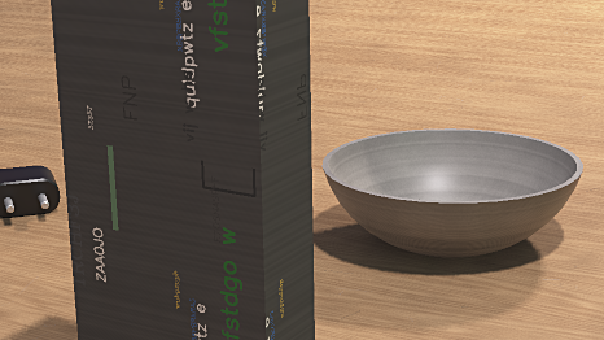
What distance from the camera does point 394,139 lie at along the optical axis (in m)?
0.734

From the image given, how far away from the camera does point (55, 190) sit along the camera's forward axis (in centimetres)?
73.8

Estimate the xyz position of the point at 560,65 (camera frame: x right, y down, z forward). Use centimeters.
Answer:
(20.8, -8.4, 107.4)

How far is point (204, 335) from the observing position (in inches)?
19.15

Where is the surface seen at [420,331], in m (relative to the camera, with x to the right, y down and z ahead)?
(0.052, 0.071, 0.577)

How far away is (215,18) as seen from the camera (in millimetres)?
446

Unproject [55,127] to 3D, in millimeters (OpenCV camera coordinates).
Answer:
(-173, -30, 922)

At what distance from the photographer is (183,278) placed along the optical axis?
484 millimetres

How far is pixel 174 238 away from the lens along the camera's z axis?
18.95 inches

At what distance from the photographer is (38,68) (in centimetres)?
111.0

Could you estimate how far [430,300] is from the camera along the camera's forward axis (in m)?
0.611

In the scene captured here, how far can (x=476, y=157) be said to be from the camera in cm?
73.4
